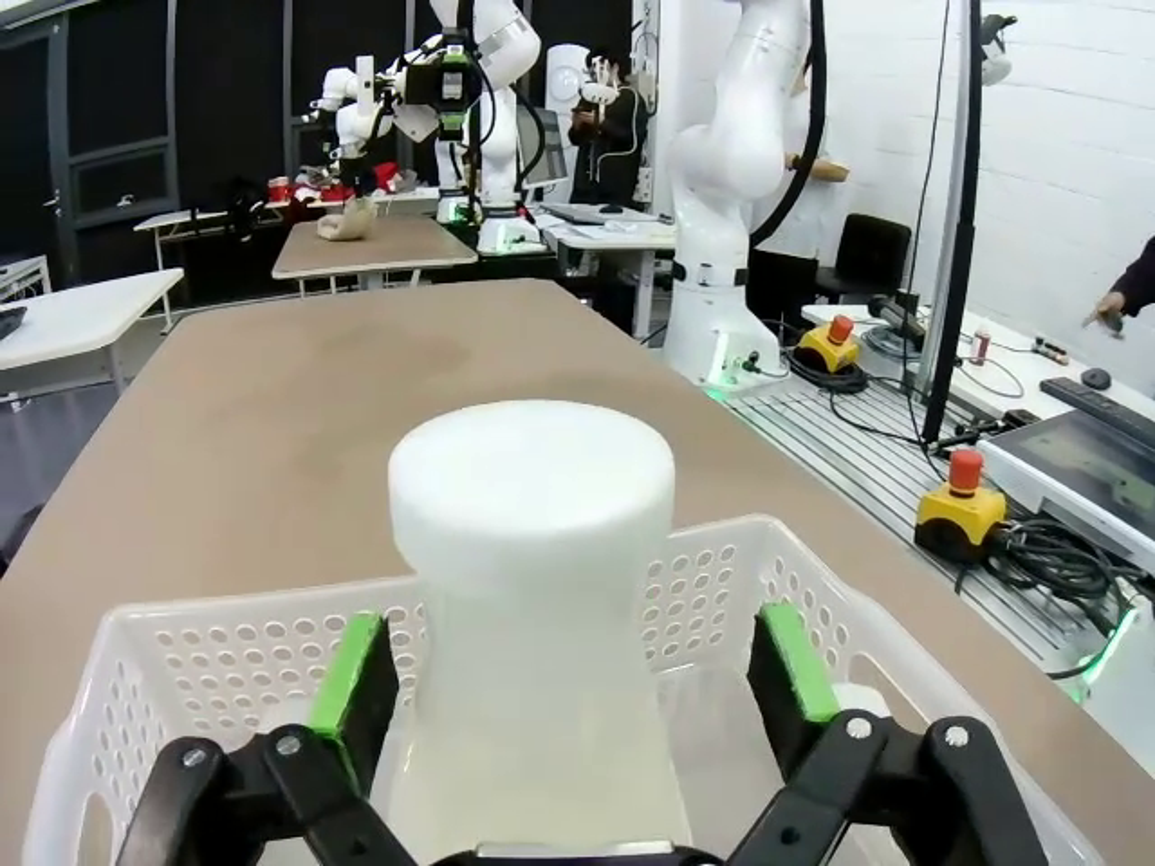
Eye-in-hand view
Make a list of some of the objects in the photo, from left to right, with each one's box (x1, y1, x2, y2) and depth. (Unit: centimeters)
1. white table: [0, 269, 184, 392]; 91.3 cm
2. white plastic basket: [23, 516, 1103, 866]; 21.3 cm
3. white table: [273, 216, 478, 298]; 201.8 cm
4. white plastic bottle: [384, 401, 689, 864]; 9.5 cm
5. white table: [538, 215, 675, 339]; 208.5 cm
6. black chair: [745, 247, 819, 327]; 270.4 cm
7. white table: [801, 305, 1155, 419]; 93.5 cm
8. black chair: [816, 215, 911, 303]; 284.6 cm
9. black computer keyboard: [1040, 377, 1155, 451]; 90.7 cm
10. black computer mouse: [1081, 368, 1112, 392]; 100.0 cm

